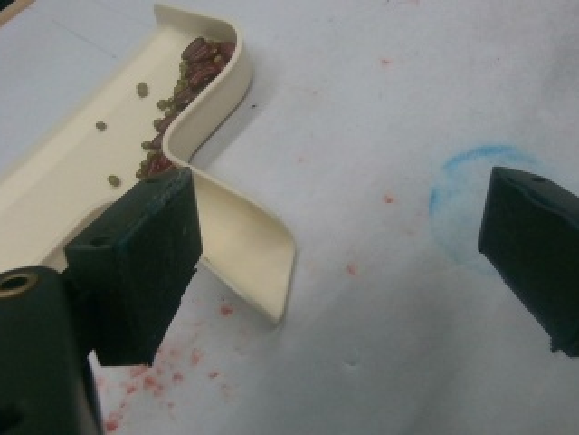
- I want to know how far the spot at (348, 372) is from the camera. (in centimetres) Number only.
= 11.5
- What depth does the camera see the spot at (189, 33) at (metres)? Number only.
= 0.224
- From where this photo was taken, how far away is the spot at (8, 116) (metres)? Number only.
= 0.255
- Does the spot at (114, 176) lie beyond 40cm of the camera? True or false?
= false
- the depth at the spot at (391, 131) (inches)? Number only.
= 6.0
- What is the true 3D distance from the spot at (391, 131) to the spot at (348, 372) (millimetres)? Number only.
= 91
